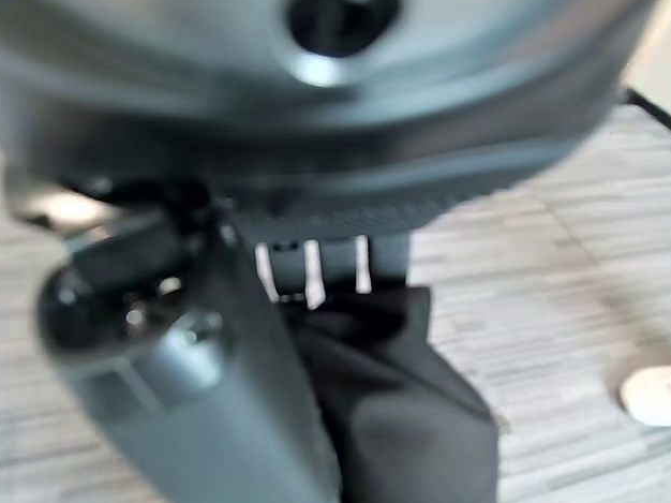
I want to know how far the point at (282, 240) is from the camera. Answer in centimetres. 10.6 centimetres
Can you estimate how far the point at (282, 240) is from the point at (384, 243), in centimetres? 4.8 centimetres
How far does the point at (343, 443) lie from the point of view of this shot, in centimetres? 9.9 centimetres
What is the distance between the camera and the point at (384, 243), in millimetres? 136 millimetres
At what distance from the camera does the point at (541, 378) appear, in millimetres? 717 millimetres
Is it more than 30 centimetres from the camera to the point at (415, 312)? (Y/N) N
